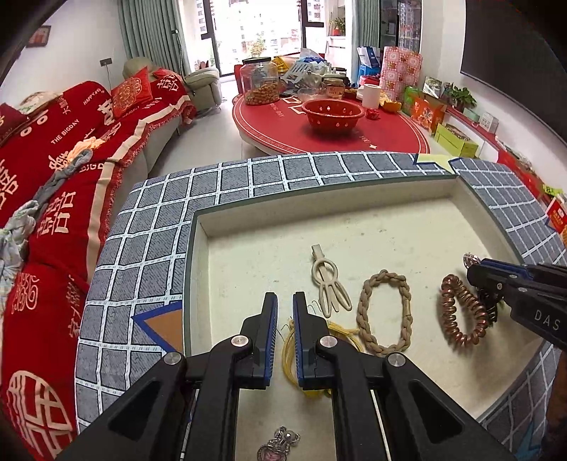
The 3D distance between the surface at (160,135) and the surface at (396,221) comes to 154.1 centimetres.
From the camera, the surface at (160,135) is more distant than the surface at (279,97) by 32.9 centimetres.
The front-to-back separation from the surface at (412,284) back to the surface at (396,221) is 4.2 centimetres.
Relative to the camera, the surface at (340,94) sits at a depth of 77.4 centimetres.
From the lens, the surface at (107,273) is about 17.7 centimetres away.
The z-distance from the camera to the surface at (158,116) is 108.0 centimetres.
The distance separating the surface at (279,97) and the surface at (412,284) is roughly 99.4 centimetres.
